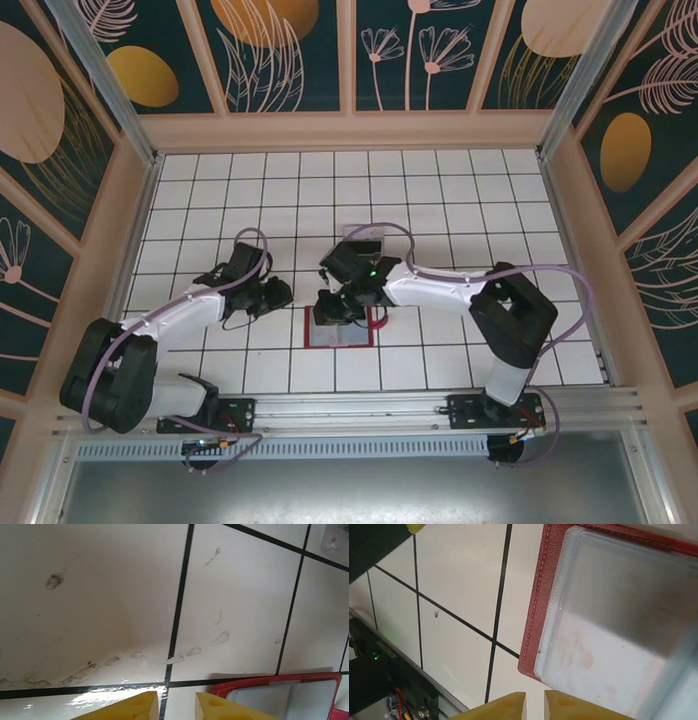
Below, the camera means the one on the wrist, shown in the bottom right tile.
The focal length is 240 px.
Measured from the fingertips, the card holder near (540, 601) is 6 cm away.
